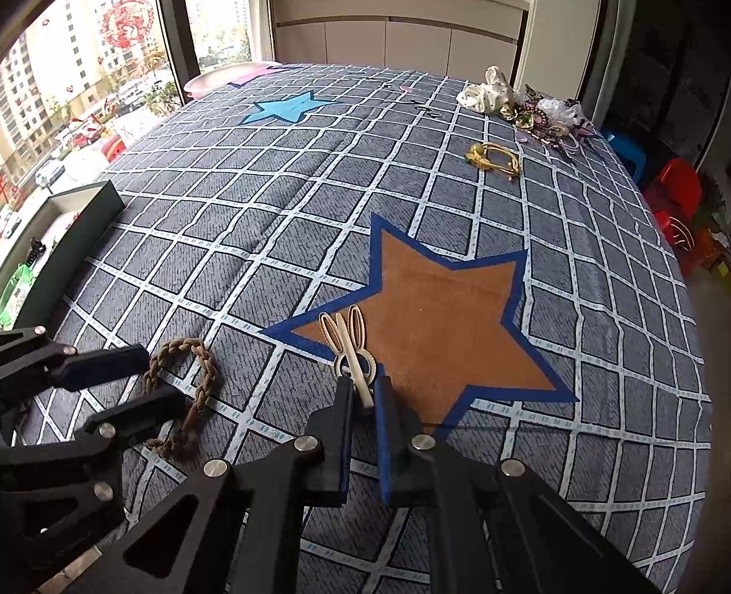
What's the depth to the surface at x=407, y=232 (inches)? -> Approx. 7 inches
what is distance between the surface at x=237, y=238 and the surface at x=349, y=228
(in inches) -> Approx. 3 inches
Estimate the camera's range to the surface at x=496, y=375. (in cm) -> Approx. 13 centimetres
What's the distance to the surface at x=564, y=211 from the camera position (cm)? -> Approx. 21 centimetres
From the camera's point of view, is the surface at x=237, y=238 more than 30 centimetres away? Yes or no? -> No
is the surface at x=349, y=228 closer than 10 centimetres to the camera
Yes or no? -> No
